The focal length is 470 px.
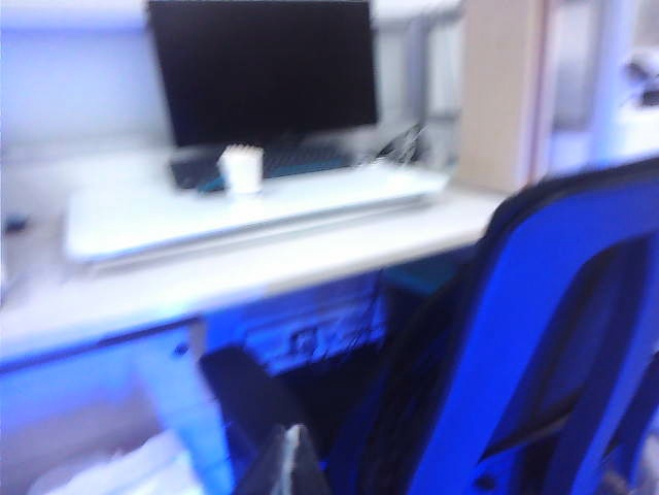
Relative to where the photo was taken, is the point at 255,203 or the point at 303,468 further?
the point at 255,203

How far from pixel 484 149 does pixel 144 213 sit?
0.71m

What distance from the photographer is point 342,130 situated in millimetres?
1163

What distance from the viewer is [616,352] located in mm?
334

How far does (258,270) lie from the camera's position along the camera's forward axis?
0.71m

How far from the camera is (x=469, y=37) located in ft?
3.20

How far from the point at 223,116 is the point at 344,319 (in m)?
0.72

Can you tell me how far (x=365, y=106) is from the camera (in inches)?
45.76

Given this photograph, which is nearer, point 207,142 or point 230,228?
point 230,228

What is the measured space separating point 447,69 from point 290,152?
46.1 cm

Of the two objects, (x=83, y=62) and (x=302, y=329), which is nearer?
(x=83, y=62)

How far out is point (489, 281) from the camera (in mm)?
257

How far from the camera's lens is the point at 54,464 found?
803 mm

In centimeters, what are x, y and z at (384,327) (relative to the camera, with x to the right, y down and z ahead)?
(15.3, 25.9, 153.8)

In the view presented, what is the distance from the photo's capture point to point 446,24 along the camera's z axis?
117.0 centimetres

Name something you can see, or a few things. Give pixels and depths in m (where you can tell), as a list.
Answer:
- table [206,279]: 0.693 m
- white cup [242,167]: 0.881 m
- black monitor [264,67]: 1.047 m
- chair [535,308]

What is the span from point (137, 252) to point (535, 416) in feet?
1.96

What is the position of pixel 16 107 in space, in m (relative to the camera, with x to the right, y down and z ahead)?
(-0.680, -0.298, 0.991)
